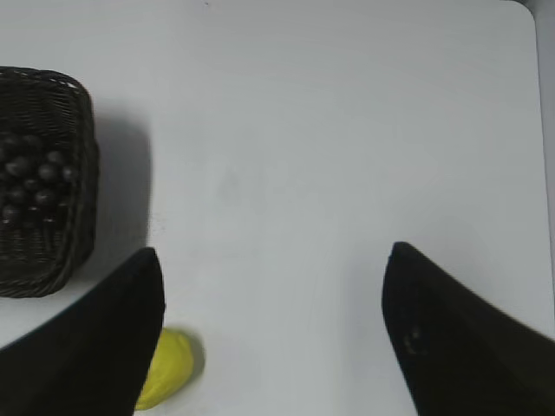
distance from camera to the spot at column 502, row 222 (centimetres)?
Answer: 44.8 centimetres.
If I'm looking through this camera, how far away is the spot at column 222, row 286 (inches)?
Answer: 17.4 inches.
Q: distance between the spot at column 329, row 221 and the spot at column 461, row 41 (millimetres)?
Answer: 251 millimetres.
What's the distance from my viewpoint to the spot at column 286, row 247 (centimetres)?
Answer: 44.6 centimetres.
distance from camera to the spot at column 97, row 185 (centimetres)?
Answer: 44.2 centimetres.
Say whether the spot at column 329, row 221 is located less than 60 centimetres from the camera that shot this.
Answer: Yes.
